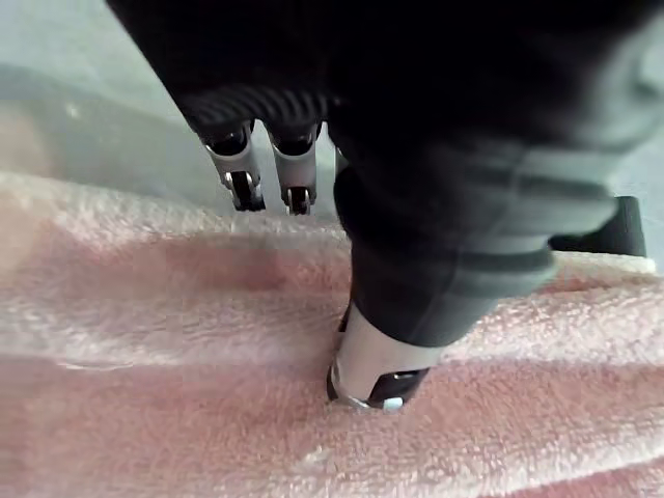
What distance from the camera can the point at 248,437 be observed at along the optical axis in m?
0.10

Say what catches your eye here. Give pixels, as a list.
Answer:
- towel (157, 342)

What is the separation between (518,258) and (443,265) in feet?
0.05

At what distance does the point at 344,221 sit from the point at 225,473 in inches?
3.47

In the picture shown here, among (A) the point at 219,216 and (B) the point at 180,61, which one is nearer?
(B) the point at 180,61

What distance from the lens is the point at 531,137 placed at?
4.5 centimetres

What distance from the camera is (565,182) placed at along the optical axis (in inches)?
2.05

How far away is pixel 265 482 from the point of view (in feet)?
0.32

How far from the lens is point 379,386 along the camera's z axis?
0.271 ft

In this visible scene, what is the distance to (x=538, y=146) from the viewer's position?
0.05 m

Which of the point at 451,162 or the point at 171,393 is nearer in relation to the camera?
the point at 451,162

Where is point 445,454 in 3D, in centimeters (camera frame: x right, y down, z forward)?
(3.4, 6.3, 10.1)

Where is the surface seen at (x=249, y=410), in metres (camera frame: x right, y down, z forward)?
(-0.029, 0.049, 0.103)

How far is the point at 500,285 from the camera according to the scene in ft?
0.21

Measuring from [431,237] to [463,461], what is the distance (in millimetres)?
83

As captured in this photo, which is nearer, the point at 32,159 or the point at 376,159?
the point at 376,159

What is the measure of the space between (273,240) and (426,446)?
87 mm

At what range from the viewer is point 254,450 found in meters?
0.10
